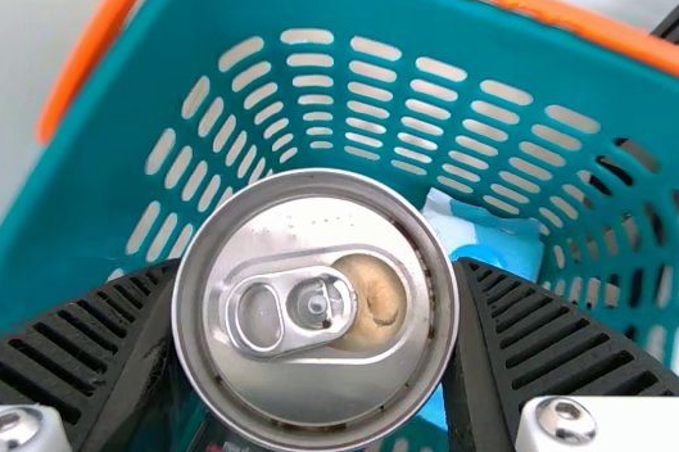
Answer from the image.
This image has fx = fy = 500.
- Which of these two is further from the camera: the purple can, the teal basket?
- The teal basket.
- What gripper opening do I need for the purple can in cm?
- Approximately 5.7 cm.
